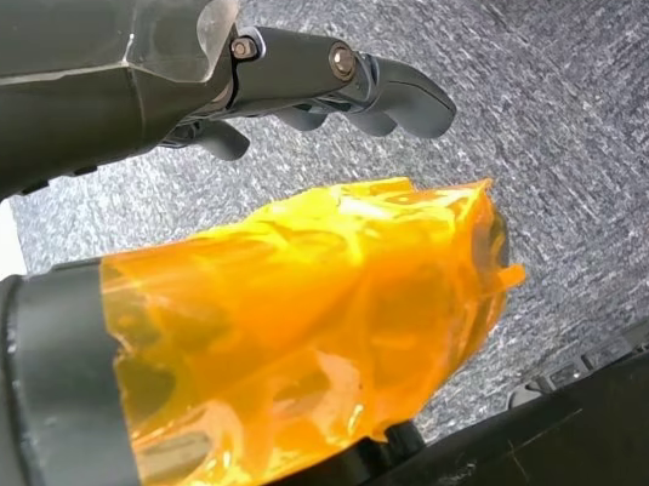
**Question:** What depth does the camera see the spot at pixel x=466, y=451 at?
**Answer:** 4.6 inches

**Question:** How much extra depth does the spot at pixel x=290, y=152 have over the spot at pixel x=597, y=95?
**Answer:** 11.7 inches

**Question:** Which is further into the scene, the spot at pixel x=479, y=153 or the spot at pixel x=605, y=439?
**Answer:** The spot at pixel x=479, y=153

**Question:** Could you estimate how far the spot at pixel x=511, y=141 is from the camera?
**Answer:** 26.4 inches

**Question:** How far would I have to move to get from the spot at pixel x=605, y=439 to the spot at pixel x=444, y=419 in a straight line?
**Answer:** 24.3 inches

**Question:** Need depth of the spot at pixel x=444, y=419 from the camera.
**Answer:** 28.0 inches

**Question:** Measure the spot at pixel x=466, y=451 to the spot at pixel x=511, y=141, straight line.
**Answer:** 24.2 inches

